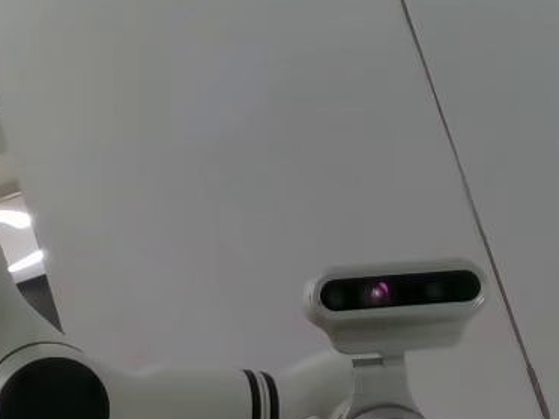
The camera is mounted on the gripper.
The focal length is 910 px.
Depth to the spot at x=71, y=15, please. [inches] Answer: about 31.3 in
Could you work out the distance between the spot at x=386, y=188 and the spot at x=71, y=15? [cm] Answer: about 31.2 cm
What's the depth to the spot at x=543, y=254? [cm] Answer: about 75.9 cm
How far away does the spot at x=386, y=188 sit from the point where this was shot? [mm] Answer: about 769 mm
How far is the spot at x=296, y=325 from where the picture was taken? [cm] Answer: about 76.3 cm
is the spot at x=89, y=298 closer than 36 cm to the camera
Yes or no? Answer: no
